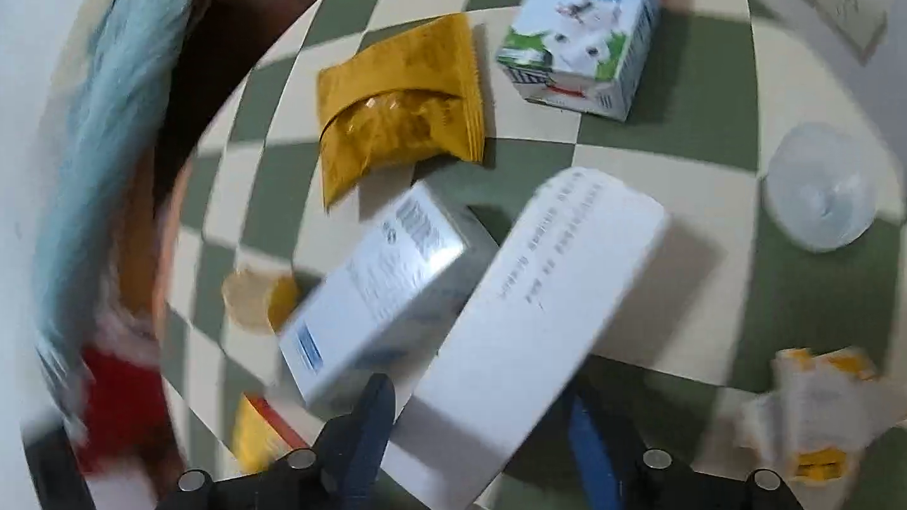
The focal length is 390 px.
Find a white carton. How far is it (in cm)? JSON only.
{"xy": [380, 296], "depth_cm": 13.5}
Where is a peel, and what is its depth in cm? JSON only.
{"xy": [257, 299], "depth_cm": 19.5}
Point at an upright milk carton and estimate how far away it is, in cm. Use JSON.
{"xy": [583, 24], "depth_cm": 11.2}
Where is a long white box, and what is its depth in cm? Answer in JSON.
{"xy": [532, 334], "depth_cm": 9.9}
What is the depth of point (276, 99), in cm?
24.1
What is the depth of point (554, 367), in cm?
9.6
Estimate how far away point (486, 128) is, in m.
0.161
